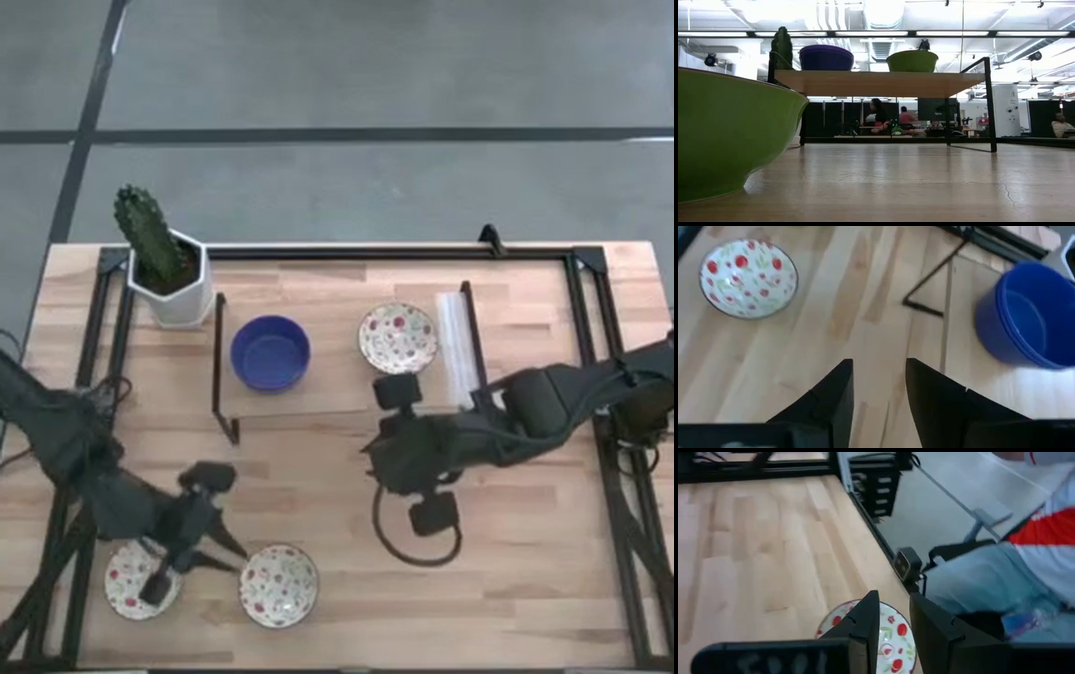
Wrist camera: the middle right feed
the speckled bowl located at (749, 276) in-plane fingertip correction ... 18.0 cm to the left / 0.1 cm up
